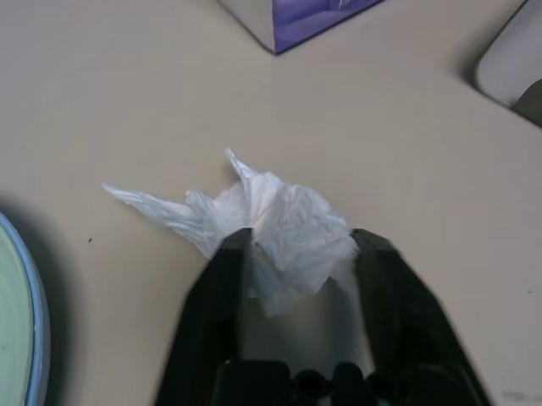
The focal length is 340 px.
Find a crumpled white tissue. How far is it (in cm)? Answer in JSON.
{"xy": [275, 223], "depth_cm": 12.6}
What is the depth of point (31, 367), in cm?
10.6
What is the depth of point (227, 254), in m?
0.096
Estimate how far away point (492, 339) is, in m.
0.120
